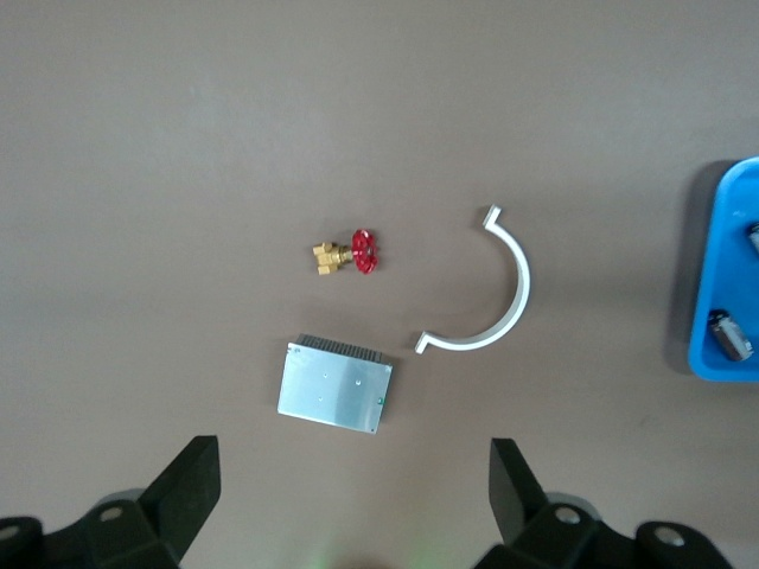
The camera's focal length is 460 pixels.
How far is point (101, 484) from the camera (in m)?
0.672
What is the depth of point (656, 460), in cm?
62.1
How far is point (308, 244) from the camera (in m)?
0.567
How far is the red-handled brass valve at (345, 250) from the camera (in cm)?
54.8
